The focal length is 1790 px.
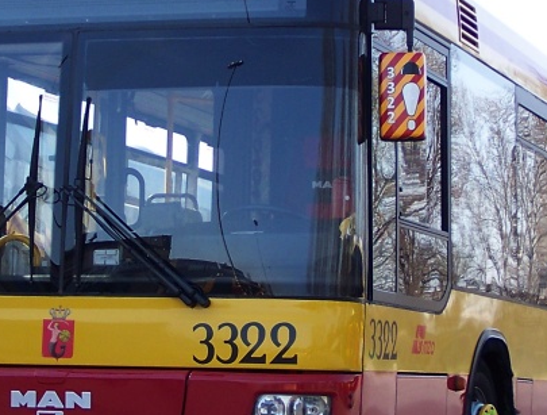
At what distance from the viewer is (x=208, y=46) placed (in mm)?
8962

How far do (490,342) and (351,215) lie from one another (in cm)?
258

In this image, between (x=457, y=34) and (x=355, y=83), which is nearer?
(x=355, y=83)

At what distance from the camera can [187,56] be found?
8.98m

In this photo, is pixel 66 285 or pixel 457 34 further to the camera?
pixel 457 34

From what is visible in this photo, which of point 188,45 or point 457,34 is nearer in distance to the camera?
point 188,45

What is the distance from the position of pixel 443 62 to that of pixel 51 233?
8.94 ft

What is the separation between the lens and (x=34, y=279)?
29.6ft

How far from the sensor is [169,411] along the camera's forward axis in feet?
28.7

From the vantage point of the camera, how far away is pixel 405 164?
31.3 ft

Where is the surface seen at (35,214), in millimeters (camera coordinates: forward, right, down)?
(9021, -1189, 33)

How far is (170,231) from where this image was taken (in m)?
8.82

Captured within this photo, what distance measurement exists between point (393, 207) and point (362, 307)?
2.53 ft

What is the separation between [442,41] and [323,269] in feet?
7.61

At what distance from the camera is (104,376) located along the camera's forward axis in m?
8.86

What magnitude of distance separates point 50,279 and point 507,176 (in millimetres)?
3814

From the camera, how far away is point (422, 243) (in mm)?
9757

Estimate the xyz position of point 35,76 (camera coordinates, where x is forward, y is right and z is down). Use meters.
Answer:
(9.16, -1.21, -0.67)

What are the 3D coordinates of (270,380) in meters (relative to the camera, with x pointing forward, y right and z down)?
(8.62, -0.01, 0.83)

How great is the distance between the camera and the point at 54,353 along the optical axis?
29.4 ft

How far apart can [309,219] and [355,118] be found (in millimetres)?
566
